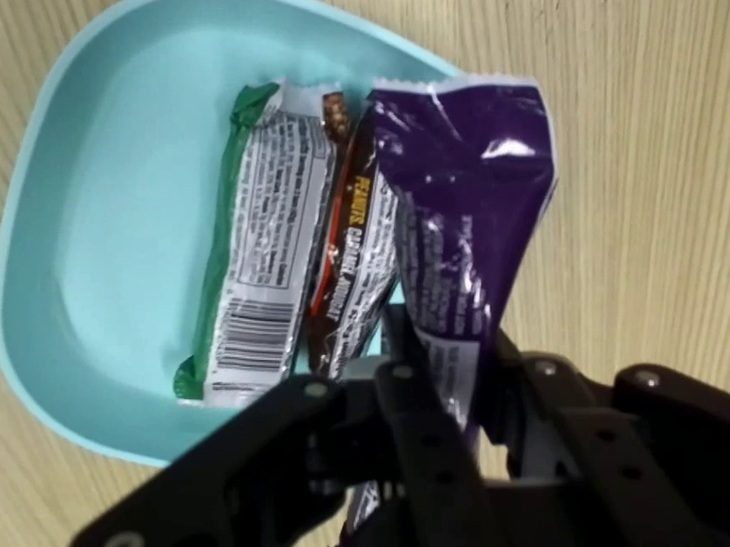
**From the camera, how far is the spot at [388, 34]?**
0.217 m

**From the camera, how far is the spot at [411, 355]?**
0.137 m

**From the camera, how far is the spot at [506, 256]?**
0.133 m

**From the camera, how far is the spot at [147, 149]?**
0.218 m

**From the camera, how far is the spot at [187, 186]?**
0.227 m

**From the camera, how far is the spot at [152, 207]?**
0.227 m

